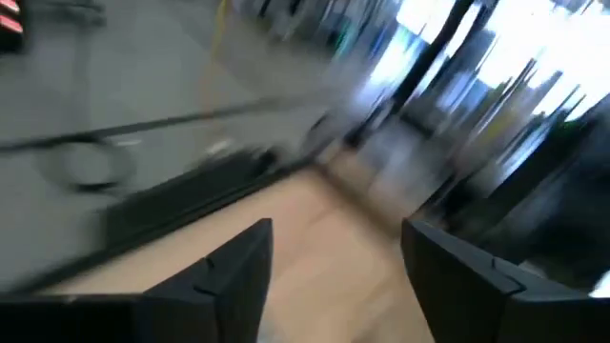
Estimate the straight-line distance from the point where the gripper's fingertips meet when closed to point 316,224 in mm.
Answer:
533

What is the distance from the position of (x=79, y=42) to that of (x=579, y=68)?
3.56 meters

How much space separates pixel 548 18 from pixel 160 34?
3.12 meters

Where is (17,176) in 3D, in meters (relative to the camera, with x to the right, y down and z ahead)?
(-1.243, 0.009, 1.308)

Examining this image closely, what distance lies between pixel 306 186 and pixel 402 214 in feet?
0.88

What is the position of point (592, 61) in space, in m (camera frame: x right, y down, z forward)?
(1.985, -0.789, 2.130)

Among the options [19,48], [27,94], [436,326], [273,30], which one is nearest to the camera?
[436,326]

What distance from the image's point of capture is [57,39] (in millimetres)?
2075

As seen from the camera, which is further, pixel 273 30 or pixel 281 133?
pixel 273 30

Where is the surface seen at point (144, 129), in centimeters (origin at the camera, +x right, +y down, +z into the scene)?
(-98.6, -27.5, 185.4)

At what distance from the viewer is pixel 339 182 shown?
2.499ft

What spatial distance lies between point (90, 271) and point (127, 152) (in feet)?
4.86

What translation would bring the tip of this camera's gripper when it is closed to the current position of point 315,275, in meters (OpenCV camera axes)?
(0.004, 0.158, 0.429)

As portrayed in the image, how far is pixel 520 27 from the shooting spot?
2.35m

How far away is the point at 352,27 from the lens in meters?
3.58

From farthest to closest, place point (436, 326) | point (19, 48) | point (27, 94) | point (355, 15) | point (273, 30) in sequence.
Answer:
1. point (273, 30)
2. point (355, 15)
3. point (19, 48)
4. point (27, 94)
5. point (436, 326)

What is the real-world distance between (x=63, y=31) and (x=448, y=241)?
9.562 ft

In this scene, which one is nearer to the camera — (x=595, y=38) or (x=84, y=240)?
(x=84, y=240)

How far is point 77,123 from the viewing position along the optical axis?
1649mm

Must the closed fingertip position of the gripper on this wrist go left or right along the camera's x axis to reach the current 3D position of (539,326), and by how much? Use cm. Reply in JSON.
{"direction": "right", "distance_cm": 2.8}

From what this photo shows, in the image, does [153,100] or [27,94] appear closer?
[27,94]

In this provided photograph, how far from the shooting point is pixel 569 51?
2201 mm

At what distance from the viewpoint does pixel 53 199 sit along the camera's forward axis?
51.49 inches

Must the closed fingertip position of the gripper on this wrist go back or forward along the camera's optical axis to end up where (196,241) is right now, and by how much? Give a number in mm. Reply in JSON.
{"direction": "forward", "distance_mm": 371}

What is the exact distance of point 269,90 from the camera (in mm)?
2908

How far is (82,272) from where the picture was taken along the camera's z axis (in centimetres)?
37.5

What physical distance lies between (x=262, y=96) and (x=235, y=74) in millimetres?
348
